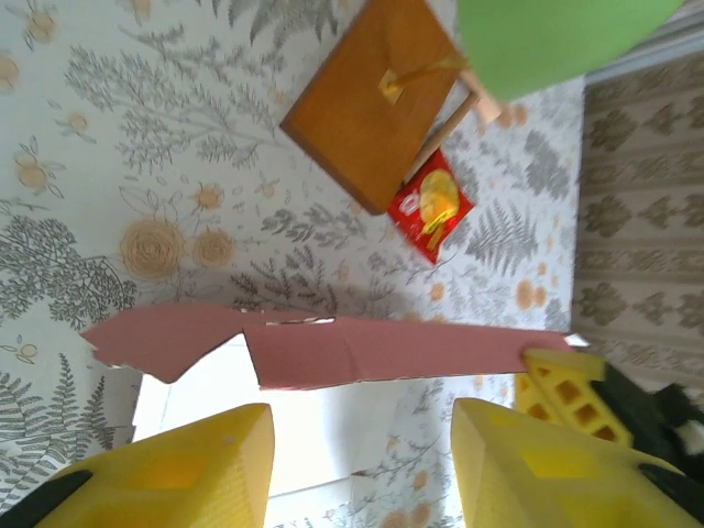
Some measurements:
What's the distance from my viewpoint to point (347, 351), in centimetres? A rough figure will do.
Approximately 15 cm.
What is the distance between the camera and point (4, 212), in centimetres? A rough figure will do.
I'd say 24 cm.
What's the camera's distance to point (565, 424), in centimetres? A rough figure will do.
I'd say 20 cm.
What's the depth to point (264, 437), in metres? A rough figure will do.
Approximately 0.09 m.
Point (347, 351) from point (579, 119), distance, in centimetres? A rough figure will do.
~68 cm
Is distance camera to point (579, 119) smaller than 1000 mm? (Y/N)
Y
